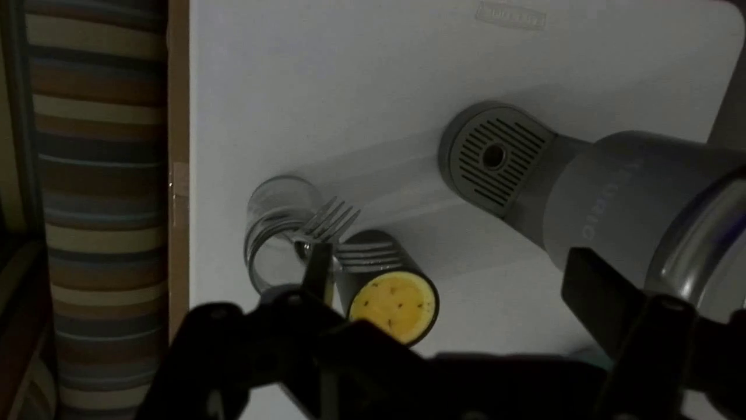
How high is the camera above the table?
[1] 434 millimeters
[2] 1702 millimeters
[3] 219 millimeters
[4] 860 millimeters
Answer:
1
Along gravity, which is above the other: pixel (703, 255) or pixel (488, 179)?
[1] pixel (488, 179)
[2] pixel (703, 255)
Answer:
2
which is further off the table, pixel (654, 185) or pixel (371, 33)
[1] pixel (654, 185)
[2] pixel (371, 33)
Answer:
1
